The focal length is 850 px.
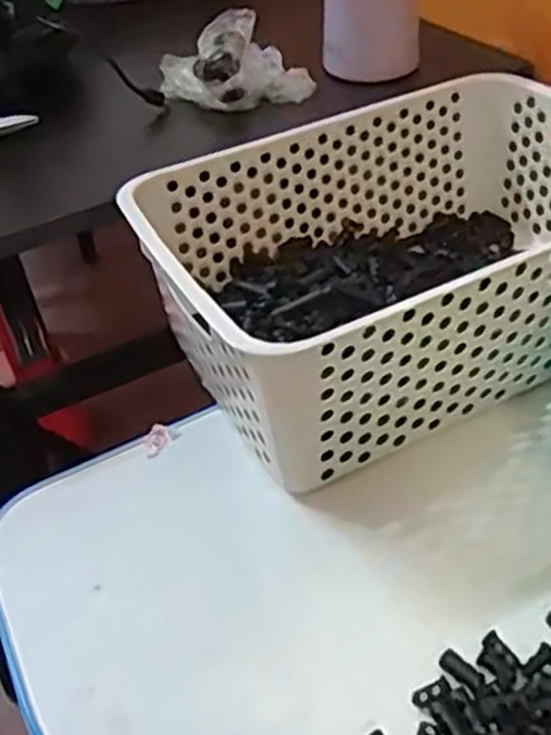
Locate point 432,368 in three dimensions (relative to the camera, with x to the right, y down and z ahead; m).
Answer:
(0.079, -0.001, 0.444)

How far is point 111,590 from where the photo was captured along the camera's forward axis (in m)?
0.434

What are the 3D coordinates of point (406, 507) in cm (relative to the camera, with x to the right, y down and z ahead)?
(6.6, 6.9, 45.8)

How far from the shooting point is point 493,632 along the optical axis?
0.396 meters

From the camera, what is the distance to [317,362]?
0.398m

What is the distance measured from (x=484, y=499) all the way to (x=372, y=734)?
0.447 ft

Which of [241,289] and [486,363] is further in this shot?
[241,289]

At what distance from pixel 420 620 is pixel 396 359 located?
11.6 cm

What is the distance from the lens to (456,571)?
0.428 meters

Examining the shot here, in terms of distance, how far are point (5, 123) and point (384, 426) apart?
1.123ft

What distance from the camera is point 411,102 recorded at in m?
0.587

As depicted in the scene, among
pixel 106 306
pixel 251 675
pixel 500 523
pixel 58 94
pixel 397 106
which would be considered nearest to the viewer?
pixel 251 675

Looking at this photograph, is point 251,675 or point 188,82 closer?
point 251,675

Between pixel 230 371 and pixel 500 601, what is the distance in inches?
6.43

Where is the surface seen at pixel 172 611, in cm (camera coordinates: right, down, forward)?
(-4.9, 11.2, 42.3)

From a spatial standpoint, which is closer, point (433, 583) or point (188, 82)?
point (433, 583)

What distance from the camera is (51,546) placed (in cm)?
45.5

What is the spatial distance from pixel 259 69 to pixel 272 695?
0.396m

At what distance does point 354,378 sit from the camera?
419 millimetres

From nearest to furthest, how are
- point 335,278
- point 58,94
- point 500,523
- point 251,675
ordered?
1. point 251,675
2. point 500,523
3. point 335,278
4. point 58,94

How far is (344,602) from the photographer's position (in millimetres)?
419

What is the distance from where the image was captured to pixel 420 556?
436mm

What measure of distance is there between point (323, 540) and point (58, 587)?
0.433 feet
